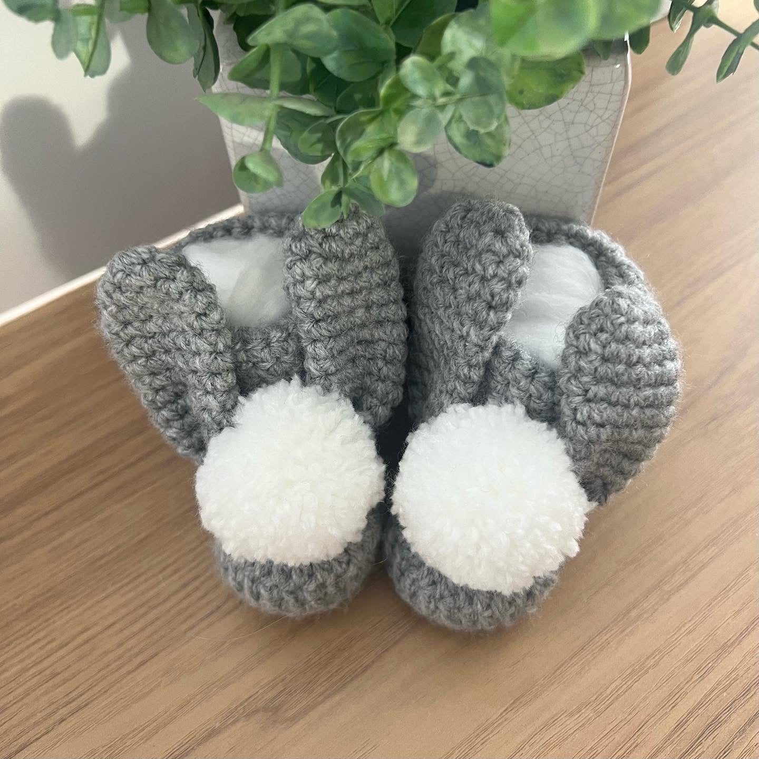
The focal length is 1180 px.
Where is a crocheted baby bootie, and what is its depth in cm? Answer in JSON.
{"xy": [518, 406], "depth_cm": 28.9}
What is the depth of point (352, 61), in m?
0.232
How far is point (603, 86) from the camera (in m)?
0.288
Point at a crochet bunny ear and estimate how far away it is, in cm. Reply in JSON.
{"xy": [464, 300], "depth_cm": 29.3}
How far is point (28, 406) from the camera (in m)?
0.349
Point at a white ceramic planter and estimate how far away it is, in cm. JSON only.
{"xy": [445, 176], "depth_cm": 31.1}
